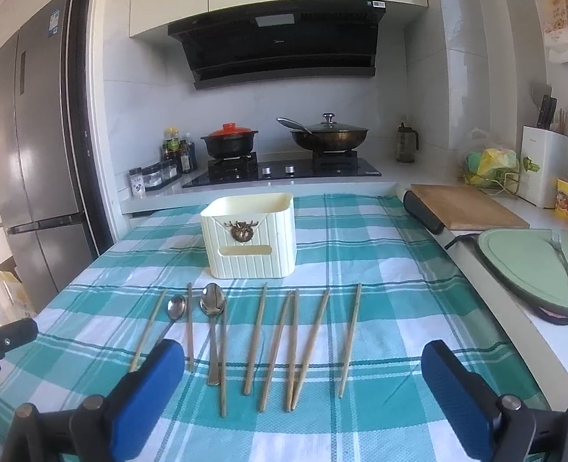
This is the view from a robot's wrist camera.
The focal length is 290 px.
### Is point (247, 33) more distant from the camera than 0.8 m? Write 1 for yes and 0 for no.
1

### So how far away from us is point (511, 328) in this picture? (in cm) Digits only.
27.8

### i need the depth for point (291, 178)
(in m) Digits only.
1.020

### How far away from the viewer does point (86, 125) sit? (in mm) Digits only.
828

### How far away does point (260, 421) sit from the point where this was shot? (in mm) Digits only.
248

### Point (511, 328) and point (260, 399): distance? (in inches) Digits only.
13.2

